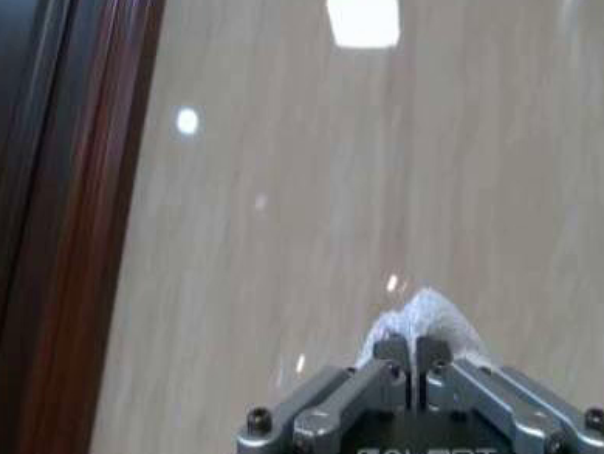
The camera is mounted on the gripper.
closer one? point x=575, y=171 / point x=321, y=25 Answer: Point x=575, y=171
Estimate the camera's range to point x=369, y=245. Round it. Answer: 42 centimetres
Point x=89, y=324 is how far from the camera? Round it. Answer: 44 centimetres
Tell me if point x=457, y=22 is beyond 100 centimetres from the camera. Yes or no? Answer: No
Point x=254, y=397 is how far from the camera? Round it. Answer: 41 centimetres
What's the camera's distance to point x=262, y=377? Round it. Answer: 42 centimetres
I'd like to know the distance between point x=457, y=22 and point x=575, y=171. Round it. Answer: 14 centimetres
